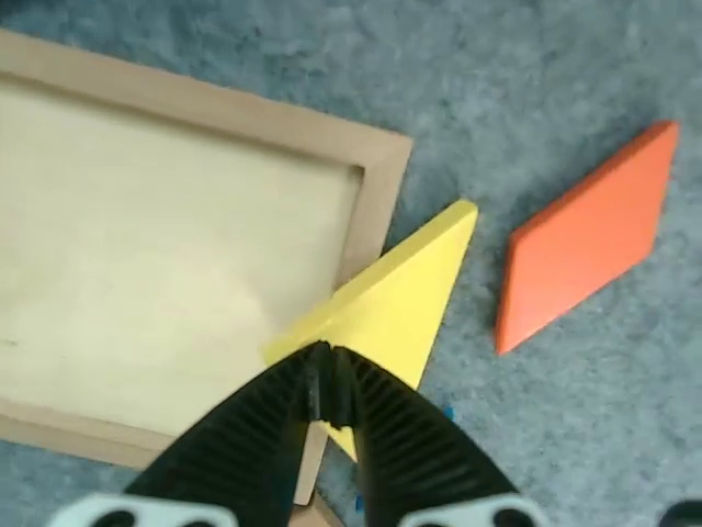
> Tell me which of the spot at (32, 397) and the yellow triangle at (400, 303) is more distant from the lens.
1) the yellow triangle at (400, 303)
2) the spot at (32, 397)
2) the spot at (32, 397)
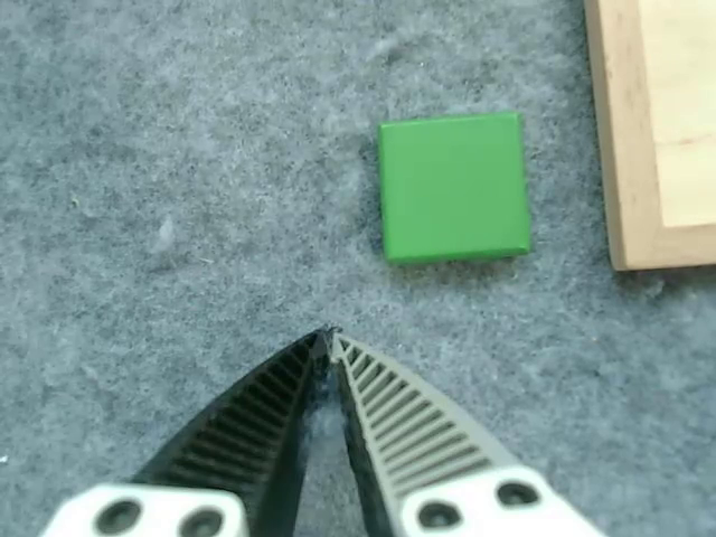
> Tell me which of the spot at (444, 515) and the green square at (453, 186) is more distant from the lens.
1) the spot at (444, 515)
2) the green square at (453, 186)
2) the green square at (453, 186)
